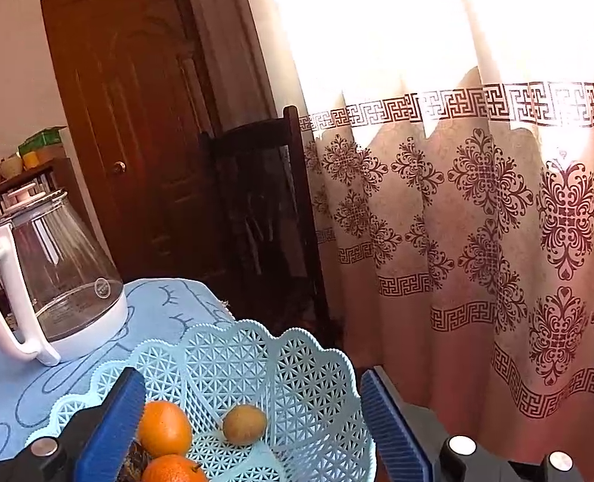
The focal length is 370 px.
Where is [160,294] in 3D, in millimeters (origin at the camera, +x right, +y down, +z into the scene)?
(-182, 70, 463)

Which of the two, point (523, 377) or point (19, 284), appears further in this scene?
point (523, 377)

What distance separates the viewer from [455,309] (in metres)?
0.658

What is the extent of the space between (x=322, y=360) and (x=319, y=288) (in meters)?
0.995

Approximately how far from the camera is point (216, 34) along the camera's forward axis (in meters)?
1.397

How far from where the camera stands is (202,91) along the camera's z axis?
1.834 metres

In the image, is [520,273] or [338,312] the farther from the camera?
[338,312]

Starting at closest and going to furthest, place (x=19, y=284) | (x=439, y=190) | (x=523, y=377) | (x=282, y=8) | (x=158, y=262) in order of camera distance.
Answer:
1. (x=19, y=284)
2. (x=523, y=377)
3. (x=439, y=190)
4. (x=282, y=8)
5. (x=158, y=262)

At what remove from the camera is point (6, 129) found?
1.455m

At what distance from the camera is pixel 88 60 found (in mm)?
1575

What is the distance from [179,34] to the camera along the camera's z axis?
1.715 meters

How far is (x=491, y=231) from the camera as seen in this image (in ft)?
1.971

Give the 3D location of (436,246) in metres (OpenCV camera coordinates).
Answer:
(0.254, 0.005, 0.634)

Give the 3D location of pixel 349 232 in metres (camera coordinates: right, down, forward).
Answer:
(0.153, -0.026, 1.060)

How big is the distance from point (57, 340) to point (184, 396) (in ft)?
0.684

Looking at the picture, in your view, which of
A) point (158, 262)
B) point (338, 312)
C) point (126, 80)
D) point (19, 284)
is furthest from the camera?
point (158, 262)

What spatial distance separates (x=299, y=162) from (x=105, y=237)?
1299 mm

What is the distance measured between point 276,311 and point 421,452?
1139 mm

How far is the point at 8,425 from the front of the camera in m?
0.237

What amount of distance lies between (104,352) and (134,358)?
0.462 feet

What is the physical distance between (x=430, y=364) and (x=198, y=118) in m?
1.656

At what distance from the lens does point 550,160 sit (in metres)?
0.324

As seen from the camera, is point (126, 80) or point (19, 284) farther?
point (126, 80)
